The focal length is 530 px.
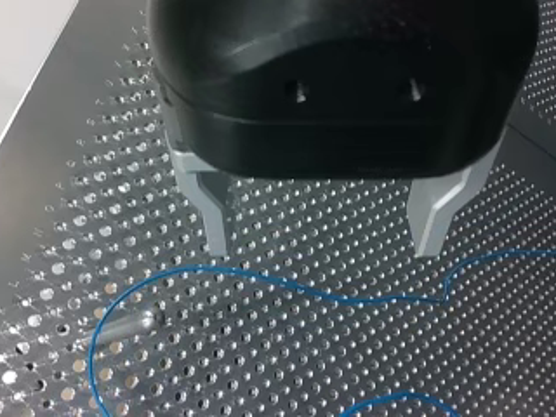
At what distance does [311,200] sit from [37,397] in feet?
0.958

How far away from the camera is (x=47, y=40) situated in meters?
0.443

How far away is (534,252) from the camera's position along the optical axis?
0.683 m

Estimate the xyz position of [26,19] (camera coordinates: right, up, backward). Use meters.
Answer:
(-0.204, 0.153, -0.438)

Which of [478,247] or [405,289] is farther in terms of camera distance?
[478,247]

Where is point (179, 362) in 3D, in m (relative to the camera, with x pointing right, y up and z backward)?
(-0.078, -0.122, -0.416)

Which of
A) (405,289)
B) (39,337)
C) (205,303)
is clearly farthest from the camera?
(405,289)

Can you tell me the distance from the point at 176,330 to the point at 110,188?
0.413 ft

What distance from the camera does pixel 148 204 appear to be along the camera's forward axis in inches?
17.23

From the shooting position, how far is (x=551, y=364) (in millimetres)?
645

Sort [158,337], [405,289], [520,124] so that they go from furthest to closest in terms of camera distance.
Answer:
[520,124] → [405,289] → [158,337]

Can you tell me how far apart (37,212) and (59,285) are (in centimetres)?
5.7

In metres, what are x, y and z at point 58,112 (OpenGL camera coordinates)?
(-0.173, 0.076, -0.421)

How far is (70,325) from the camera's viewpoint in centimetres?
38.4

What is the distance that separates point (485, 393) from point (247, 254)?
0.321 metres

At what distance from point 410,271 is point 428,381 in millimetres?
114

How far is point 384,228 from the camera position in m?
0.563

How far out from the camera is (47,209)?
1.304ft

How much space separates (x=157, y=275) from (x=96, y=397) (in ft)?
0.327

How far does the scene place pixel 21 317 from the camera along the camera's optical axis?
0.370 m

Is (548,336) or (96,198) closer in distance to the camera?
(96,198)

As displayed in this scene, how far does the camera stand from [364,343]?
0.511m

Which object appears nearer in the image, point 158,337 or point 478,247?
point 158,337
